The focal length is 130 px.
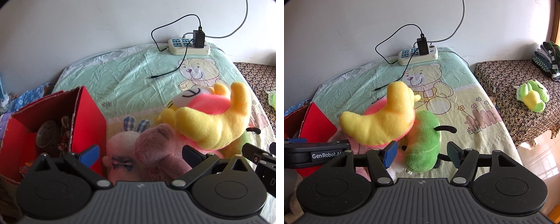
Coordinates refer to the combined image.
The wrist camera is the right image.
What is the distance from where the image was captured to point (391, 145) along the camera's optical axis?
0.111 metres

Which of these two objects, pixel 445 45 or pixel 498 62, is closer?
pixel 445 45

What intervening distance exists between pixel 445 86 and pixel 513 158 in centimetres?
27.5

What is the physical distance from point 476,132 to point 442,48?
44.7cm

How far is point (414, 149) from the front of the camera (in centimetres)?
18.8

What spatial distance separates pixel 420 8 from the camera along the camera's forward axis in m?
0.418

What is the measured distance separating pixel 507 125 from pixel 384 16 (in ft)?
2.333

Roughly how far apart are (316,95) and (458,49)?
788 millimetres

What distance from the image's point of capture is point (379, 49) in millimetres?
527

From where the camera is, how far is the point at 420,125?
0.724 feet

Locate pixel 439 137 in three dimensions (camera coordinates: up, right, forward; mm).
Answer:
(-43, 28, 212)

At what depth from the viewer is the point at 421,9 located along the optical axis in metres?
0.420

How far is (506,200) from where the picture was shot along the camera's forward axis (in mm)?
36

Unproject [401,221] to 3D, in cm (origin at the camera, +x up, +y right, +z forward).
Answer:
(-3.9, -0.8, 3.3)

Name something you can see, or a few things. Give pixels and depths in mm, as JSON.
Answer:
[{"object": "green plush toy", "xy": [425, 141], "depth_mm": 198}, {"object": "power strip", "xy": [418, 55], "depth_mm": 475}, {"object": "bear-print sheet", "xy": [465, 89], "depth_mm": 362}, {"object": "green frog plush", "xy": [532, 96], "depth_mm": 386}]

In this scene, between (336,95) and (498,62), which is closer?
(336,95)

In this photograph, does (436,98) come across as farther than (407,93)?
Yes

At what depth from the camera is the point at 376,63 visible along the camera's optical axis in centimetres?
53.8
